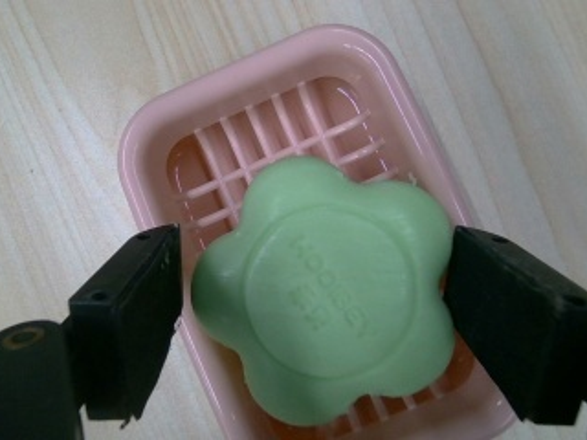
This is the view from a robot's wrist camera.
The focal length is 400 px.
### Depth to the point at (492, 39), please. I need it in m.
0.144 m

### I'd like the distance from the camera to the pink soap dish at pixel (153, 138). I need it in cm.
11.5 cm

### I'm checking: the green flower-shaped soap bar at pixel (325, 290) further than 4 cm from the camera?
Yes

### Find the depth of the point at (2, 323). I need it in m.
0.144 m

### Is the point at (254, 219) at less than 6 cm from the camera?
No

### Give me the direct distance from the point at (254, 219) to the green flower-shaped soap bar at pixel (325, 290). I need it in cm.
2.3 cm

